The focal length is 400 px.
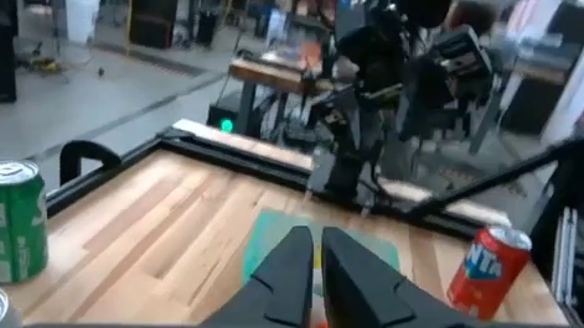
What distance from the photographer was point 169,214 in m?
0.595

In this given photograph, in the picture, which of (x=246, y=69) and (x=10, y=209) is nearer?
(x=10, y=209)

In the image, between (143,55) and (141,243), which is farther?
(143,55)

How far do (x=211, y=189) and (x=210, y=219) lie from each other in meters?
0.092

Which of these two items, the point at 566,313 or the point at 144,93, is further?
the point at 144,93

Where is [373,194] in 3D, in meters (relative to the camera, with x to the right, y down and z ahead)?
(0.153, 0.059, 0.760)

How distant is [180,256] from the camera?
20.29 inches

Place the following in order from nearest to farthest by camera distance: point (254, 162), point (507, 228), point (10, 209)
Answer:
point (10, 209) < point (507, 228) < point (254, 162)

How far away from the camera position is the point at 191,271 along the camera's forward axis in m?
0.493

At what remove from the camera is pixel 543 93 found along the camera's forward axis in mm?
3485

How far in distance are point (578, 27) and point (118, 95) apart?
438.8 centimetres

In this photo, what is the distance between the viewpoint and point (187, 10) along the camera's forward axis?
5.506 metres

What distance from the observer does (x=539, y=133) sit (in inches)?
142.51

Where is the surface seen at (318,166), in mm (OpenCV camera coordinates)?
(52, 6, 827)

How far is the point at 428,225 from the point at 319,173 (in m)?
0.222

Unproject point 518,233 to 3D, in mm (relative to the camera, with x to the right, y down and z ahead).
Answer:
(290, 89, 515)

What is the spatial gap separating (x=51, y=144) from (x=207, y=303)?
259.0 cm

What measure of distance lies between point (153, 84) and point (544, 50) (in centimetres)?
379.0

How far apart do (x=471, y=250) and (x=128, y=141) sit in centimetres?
274.4

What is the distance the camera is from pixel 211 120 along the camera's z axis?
239.2 cm

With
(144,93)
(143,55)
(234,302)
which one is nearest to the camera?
(234,302)

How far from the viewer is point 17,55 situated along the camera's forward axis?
3853mm

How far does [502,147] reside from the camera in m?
3.740
